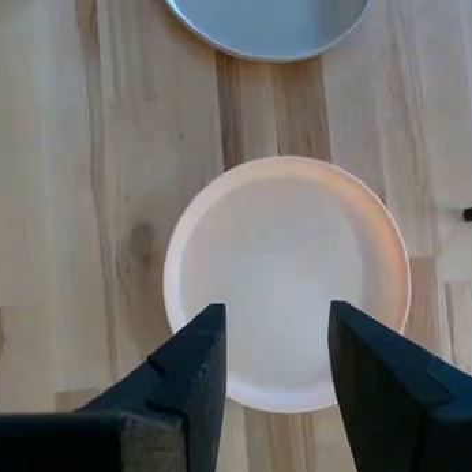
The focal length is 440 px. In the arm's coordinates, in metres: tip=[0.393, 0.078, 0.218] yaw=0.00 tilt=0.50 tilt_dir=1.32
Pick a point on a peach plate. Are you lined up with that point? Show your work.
Peach plate: at (287, 278)
Spot straight below the gripper: (212, 307)
Gap right in the image: about 0.057 m
Gap up in the image: about 0.022 m
Image right, in the arm's axes = (cos(yaw), sin(yaw)) = (cos(0.00), sin(0.00)) = (1.000, 0.000)
Image up, in the arm's axes = (-sin(yaw), cos(yaw)) = (0.000, 1.000)
Move = gap right * image right + gap up * image up = 0.057 * (1.000, 0.000) + 0.022 * (0.000, 1.000) = (0.057, 0.022) m
New position = tip + move = (0.393, 0.078) + (0.057, 0.022) = (0.450, 0.100) m
Distance to move = sqrt(0.057^2 + 0.022^2) = 0.061 m
Lined up (within 0.02 m)? 0.061 >= 0.02, so no
